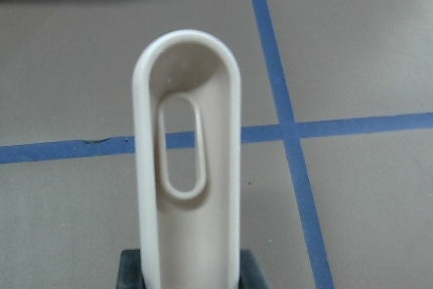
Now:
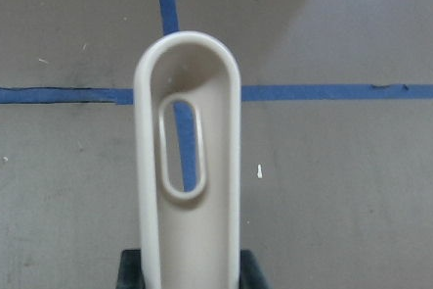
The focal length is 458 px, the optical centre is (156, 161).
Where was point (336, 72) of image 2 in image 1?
[42, 129]
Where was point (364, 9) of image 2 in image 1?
[91, 51]
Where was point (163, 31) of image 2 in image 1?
out of view
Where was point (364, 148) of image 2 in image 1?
[59, 217]
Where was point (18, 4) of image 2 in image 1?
out of view
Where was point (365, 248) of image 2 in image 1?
out of view
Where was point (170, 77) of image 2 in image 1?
moved
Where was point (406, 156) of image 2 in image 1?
[110, 222]
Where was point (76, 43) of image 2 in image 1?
out of view
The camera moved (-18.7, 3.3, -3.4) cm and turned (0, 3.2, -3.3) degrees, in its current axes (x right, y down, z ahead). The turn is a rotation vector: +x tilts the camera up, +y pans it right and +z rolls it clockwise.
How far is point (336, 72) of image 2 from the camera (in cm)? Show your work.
In image 1: (42, 129)
Lens distortion: small
With the camera's turn undone = (42, 129) rotated by (0, -3.2, 3.3) degrees = (17, 121)
Parallax in x = 17 - 336 = -319 px
Pixels from centre = 17 - 156 = -139 px
Depth = (focal length * move right - pixels from centre * move ahead) / parallax = (458 * (-18.7) - (-139) * (-3.4)) / (-319) = (-8564.6 - 472.6) / (-319) = -9037.2 / (-319) = 28.3 cm
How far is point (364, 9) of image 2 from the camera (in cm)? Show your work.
In image 1: (91, 51)
Lens distortion: small
With the camera's turn undone = (91, 51) rotated by (0, -3.2, 3.3) degrees = (71, 46)
Parallax in x = 71 - 364 = -293 px
Pixels from centre = 71 - 156 = -85 px
Depth = (focal length * move right - pixels from centre * move ahead) / parallax = (458 * (-18.7) - (-85) * (-3.4)) / (-293) = (-8564.6 - 289) / (-293) = -8853.6 / (-293) = 30.2 cm
